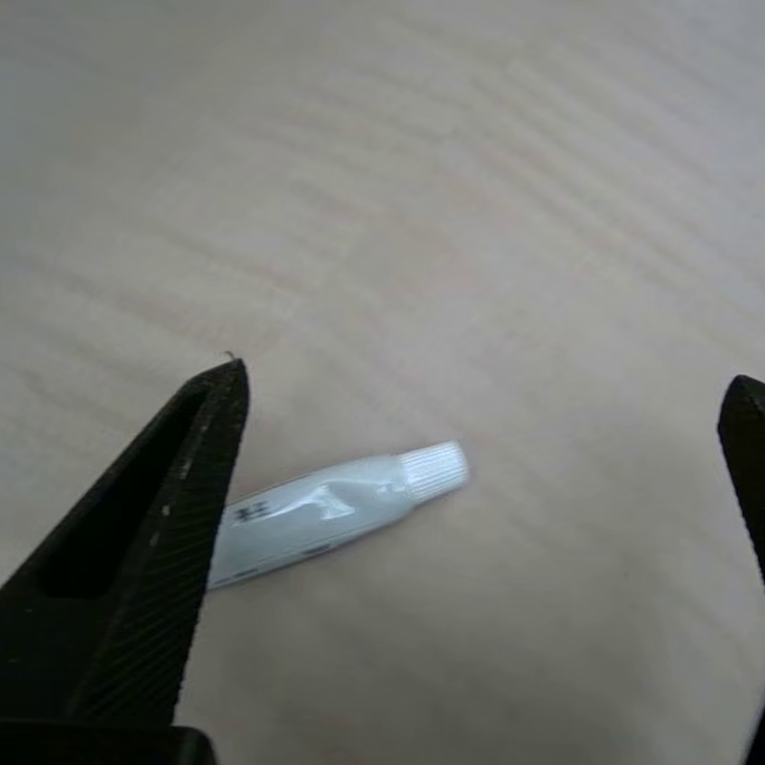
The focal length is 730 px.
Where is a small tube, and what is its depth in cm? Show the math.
Position in the image: (294, 521)
Opposite edges: (317, 470), (344, 544)
Size in pixels = √((344 − 317)² + (544 − 470)²) = 79 px
Real size ≈ 1.4 cm
Distance = focal length × real size ÷ size in pixels = 730 × 1.4 ÷ 79 = 12.9 cm
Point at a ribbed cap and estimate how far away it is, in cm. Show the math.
Position in the image: (438, 473)
Opposite edges: (406, 480), (466, 459)
Size in pixels = √((466 − 406)² + (480 − 459)²) = 64 px
Real size ≈ 1.2 cm
Distance = focal length × real size ÷ size in pixels = 730 × 1.2 ÷ 64 = 13.7 cm
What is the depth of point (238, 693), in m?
0.12
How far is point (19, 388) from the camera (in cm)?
14.1
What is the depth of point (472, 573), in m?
0.14
